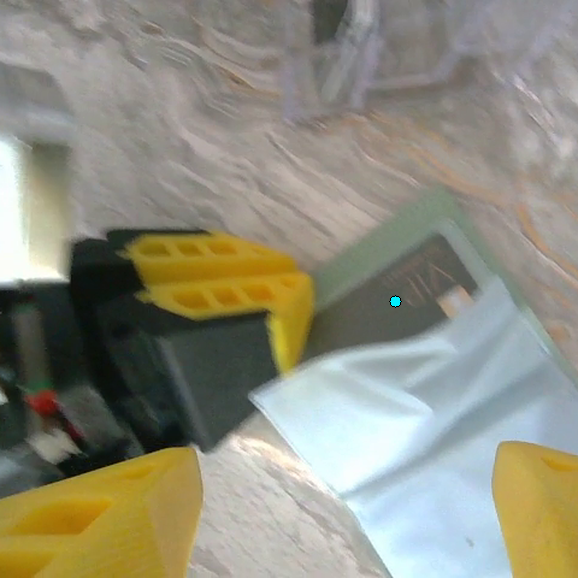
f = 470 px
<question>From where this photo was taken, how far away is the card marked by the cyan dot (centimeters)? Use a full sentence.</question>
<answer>The estimated depth of the card marked by the cyan dot from the camera is 19.2 centimetres.</answer>
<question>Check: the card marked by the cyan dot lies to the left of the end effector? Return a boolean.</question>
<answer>false</answer>
